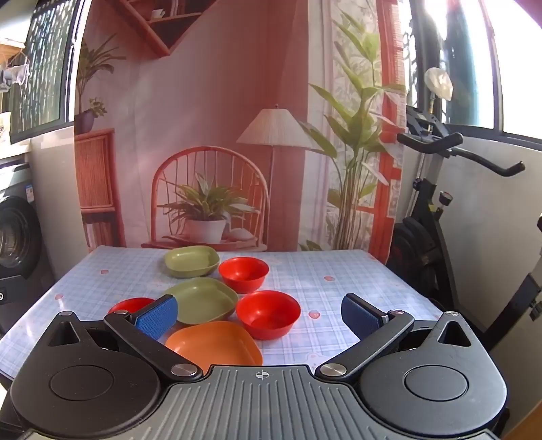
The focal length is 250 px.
Operator: Give me the depth of the point at (304,108). Answer in metres.
Robot: 0.75
Operator: The point at (69,134) is how far from the camera? Answer in metres.
Robot: 1.04
Operator: What distance is the point at (338,158) from the camera at? Answer in metres.
Robot: 0.82
Operator: Distance, the point at (82,80) to the point at (320,327)? Answer in metres.
Robot: 1.12
